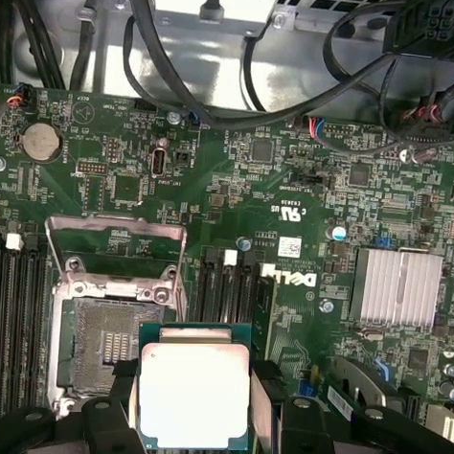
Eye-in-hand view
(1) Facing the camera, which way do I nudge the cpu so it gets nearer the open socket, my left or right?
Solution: Right
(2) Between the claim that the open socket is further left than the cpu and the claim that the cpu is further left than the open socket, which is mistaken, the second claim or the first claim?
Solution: The second claim
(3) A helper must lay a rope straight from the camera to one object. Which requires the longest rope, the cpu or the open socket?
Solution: The open socket
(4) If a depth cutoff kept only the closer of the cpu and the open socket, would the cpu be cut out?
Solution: No
